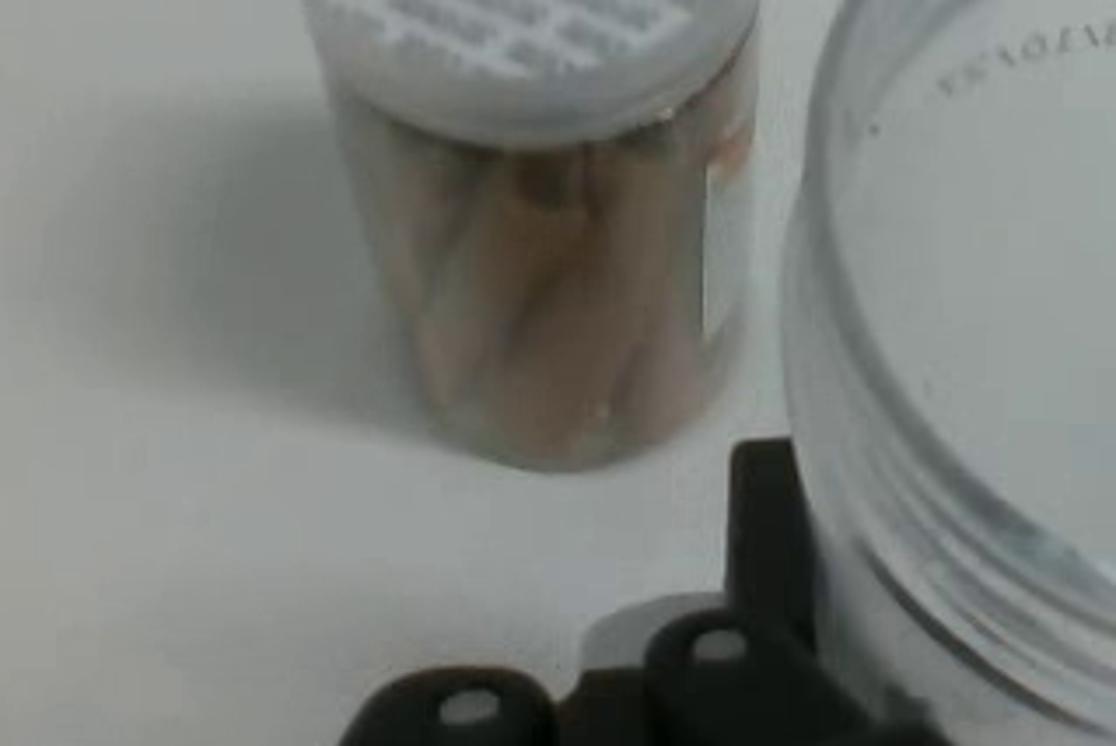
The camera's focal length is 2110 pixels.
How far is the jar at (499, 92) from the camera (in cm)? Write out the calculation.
Real span ~ 5.9 cm
Edges: (330, 92), (753, 92)
Span in pixels = 753 - 330 = 423 px
Depth = focal length * real span / span in pixels = 2110 * 5.9 / 423 = 29.4 cm
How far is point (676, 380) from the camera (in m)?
0.355
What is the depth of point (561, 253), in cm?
30.7
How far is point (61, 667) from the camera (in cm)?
34.7
